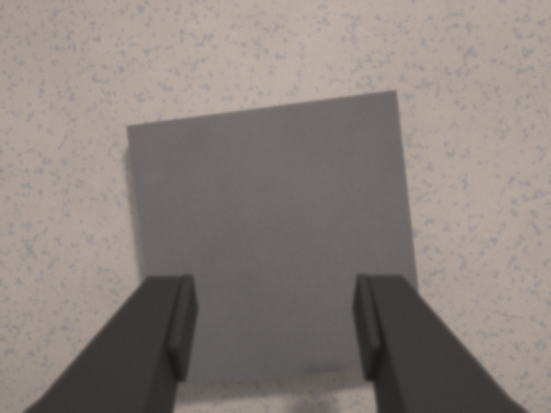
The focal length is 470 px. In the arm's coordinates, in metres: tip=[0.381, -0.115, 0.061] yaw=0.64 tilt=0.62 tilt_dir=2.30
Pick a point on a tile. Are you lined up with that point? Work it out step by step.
Tile: at (275, 227)
Where the gripper would land if it went straight down: (280, 272)
Error right in the picture ~ -0.002 m
Error up in the picture ~ 0.011 m
Picture right, in the arm's axes = (cos(yaw), sin(yaw)) = (cos(0.64), sin(0.64)) = (0.802, 0.597)
Picture up, in the arm's axes = (-sin(yaw), cos(yaw)) = (-0.597, 0.802)
Move = error right * picture right + error up * picture up = -0.002 * (0.802, 0.597) + 0.011 * (-0.597, 0.802) = (-0.008, 0.008) m
New position = tip + move = (0.381, -0.115) + (-0.008, 0.008) = (0.373, -0.107) m
Distance to move = sqrt((-0.008)**2 + 0.008**2) = 0.011 m
Lined up (within 0.02 m)? 0.011 < 0.02, so yes
